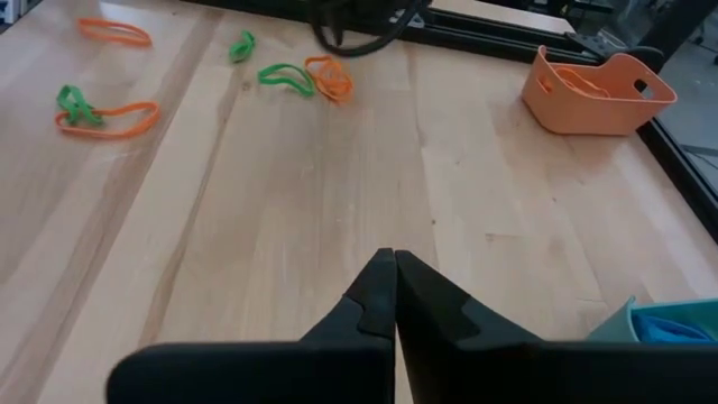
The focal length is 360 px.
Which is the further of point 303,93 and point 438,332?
point 303,93

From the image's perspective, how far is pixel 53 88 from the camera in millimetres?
321

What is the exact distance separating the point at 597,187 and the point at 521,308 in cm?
19.0

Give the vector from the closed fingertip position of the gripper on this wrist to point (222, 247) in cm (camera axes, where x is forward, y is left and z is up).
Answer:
(15.0, 11.0, -1.3)

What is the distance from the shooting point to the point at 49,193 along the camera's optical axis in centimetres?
25.9

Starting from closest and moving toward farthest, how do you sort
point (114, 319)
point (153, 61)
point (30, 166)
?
1. point (114, 319)
2. point (30, 166)
3. point (153, 61)

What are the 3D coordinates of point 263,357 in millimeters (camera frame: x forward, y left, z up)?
(35, 9, -15)

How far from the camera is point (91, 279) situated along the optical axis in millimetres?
228

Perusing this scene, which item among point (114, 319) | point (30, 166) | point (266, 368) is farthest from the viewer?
point (30, 166)

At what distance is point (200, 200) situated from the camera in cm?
27.9

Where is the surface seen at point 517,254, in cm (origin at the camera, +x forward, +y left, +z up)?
(30.6, -13.1, -4.3)

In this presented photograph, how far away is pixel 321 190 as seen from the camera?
1.012ft

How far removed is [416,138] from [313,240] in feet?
0.536

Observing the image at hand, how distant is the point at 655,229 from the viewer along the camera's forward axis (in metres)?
0.357

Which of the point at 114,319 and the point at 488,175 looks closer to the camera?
the point at 114,319

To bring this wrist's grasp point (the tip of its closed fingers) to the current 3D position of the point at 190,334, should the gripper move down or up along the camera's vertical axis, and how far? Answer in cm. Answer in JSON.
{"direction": "down", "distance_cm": 6.2}

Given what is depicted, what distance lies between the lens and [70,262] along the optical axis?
232mm

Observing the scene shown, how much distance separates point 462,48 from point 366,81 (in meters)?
0.177

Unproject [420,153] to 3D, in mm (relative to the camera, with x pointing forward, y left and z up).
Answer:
(360, -57, 50)

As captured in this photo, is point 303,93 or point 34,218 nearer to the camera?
point 34,218

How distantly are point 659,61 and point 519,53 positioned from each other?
0.207 meters

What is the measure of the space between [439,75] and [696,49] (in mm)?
4025

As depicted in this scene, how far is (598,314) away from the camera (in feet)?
0.932

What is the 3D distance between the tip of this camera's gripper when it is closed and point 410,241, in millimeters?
187

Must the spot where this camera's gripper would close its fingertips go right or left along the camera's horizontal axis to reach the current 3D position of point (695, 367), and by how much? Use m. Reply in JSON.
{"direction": "right", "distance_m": 0.022}

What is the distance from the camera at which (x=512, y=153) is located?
15.26 inches

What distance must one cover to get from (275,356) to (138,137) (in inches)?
13.13
